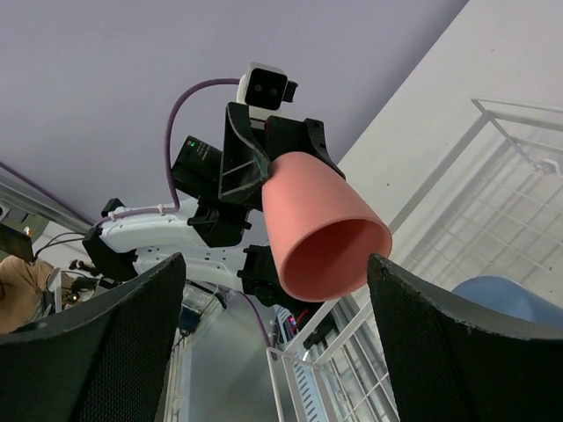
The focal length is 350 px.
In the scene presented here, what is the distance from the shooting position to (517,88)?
1.673 feet

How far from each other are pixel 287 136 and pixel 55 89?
608mm

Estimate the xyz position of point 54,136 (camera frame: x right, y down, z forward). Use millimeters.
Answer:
(-492, -164, 741)

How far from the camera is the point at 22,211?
30.54 inches

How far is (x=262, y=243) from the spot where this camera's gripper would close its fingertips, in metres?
0.808

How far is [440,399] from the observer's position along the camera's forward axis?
0.080 meters

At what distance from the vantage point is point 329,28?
75.5cm

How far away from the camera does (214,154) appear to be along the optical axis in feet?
1.374

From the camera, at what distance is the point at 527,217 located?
1.309 ft

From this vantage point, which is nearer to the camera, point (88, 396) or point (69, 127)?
point (88, 396)

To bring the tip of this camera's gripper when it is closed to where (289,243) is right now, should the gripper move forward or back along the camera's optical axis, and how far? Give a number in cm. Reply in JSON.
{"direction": "forward", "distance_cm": 3.8}

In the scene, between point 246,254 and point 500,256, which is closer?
point 500,256

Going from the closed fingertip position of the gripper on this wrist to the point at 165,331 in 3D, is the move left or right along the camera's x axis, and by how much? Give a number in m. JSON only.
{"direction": "left", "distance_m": 0.038}

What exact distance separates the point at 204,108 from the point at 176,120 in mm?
69

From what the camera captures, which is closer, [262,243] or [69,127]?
[69,127]

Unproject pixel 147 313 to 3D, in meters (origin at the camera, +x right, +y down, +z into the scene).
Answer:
(-0.040, 0.030, 0.103)

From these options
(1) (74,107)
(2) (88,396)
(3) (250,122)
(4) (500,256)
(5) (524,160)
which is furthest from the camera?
(1) (74,107)

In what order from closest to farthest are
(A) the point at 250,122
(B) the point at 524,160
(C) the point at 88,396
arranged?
(C) the point at 88,396
(A) the point at 250,122
(B) the point at 524,160

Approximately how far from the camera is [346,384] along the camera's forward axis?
483 mm

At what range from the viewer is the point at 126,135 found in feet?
2.520

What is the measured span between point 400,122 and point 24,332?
29.43 inches

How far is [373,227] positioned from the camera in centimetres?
21.3

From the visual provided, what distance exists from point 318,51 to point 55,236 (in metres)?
0.762

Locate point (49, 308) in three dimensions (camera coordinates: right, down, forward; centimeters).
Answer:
(-47.3, 19.8, 69.9)

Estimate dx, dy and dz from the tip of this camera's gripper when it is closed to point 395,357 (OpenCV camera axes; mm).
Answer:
(39, 26, -38)

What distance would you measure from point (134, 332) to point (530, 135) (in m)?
0.533
